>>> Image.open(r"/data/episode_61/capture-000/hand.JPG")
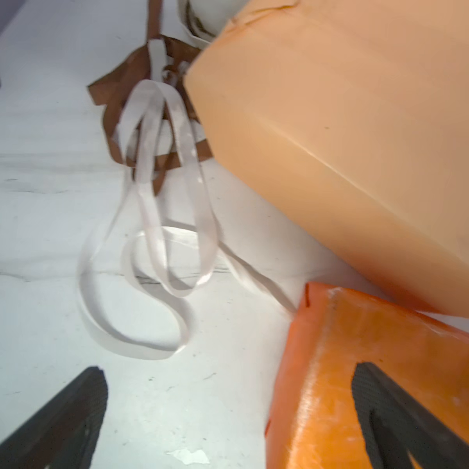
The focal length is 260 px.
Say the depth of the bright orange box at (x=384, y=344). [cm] 17.0 centimeters.
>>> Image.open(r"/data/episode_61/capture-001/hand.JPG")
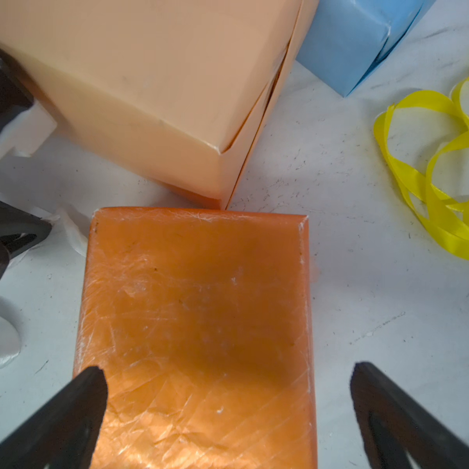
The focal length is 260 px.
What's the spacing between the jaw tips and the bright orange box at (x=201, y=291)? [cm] 5.7 centimeters.
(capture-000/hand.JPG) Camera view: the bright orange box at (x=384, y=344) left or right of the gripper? Right.
